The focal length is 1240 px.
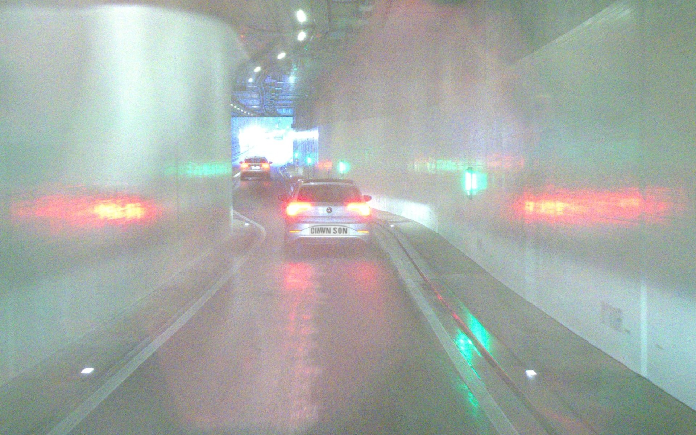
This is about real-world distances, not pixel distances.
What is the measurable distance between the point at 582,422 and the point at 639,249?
2.37 m

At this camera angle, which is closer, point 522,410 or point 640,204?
point 522,410

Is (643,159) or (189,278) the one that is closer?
(643,159)

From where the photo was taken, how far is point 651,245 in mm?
9547

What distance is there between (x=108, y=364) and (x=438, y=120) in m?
21.1

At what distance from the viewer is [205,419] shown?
27.6 ft

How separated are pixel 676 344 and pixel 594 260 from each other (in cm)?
296

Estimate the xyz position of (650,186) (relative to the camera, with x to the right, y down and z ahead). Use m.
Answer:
(2.34, -0.21, 9.53)

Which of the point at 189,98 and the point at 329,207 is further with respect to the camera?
the point at 329,207

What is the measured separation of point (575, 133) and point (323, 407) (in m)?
4.95

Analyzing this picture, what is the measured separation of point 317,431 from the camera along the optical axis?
784 centimetres

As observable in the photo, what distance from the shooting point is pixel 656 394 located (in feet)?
29.9

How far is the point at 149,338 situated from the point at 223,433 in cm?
448

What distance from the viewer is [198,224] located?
20512mm

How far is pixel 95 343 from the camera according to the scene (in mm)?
11935

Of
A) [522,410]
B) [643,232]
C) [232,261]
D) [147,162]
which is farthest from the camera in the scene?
[232,261]

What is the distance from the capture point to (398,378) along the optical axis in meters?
10.3

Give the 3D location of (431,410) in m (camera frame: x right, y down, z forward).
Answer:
(0.60, 1.38, 8.71)

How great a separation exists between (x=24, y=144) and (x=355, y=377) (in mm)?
3229

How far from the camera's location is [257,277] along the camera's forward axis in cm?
1945

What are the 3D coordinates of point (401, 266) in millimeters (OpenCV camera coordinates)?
(1027, 975, 22774)

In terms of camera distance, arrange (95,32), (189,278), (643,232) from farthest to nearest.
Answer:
(189,278) > (95,32) > (643,232)

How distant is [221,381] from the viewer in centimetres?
1005
